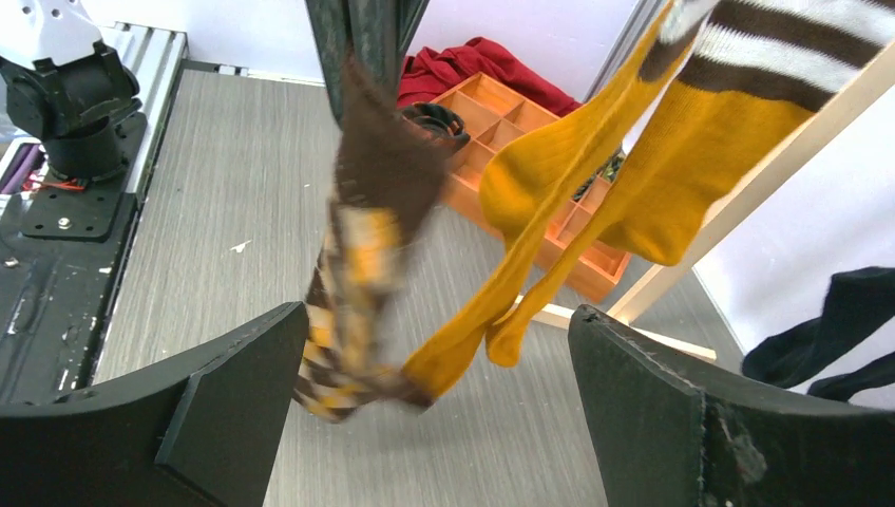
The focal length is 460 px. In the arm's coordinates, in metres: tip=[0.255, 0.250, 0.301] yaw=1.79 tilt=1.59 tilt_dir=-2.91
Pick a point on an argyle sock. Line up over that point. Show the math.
Argyle sock: pixel (399, 145)
Where the gripper would land: below the image
Error right in the image ≈ -0.023 m
Error up in the image ≈ 0.027 m
Image right, in the arm's axes = (cos(yaw), sin(yaw)) = (cos(1.79), sin(1.79)) = (-0.217, 0.976)
Image up, in the arm's axes = (-sin(yaw), cos(yaw)) = (-0.976, -0.217)
Move = error right * image right + error up * image up = -0.023 * (-0.217, 0.976) + 0.027 * (-0.976, -0.217) = (-0.021, -0.028) m
Target = tip + move = (0.255, 0.250) + (-0.021, -0.028) = (0.234, 0.222) m
Length of the move = sqrt((-0.021)^2 + (-0.028)^2) = 0.035 m
Lined up already (within 0.02 m)? 0.035 >= 0.02, so no
